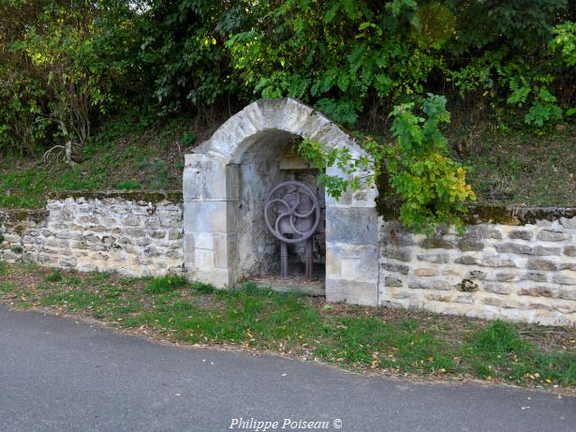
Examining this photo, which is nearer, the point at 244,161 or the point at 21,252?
the point at 244,161

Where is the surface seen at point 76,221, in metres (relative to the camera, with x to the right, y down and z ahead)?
(-3.41, 0.09, 7.86)

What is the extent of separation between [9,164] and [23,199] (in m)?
2.33

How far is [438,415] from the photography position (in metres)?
3.45

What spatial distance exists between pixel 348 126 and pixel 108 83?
5.45m

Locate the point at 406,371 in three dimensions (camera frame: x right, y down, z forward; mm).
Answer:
(1014, 1325, 4176)

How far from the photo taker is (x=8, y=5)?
31.8ft

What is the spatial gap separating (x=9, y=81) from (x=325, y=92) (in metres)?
6.88

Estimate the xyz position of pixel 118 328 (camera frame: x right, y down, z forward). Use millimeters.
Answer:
(-1922, 1274, 5540)

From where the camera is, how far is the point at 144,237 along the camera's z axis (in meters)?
7.25

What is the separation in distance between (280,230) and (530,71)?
3.89 meters

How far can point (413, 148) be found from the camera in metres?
4.84

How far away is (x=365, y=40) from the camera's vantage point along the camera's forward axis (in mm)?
6434

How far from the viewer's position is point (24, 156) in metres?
11.3

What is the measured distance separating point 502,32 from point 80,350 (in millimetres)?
5930

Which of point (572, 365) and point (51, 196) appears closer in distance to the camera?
point (572, 365)

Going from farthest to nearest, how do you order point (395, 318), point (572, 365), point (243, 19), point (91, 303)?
point (243, 19) → point (91, 303) → point (395, 318) → point (572, 365)

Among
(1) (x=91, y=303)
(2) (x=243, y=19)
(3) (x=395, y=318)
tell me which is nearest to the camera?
(3) (x=395, y=318)

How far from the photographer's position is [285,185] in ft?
21.6

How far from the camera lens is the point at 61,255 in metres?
8.11

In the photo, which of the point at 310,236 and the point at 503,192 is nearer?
the point at 503,192

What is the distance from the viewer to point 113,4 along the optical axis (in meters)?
9.10

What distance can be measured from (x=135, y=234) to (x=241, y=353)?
3.35 meters
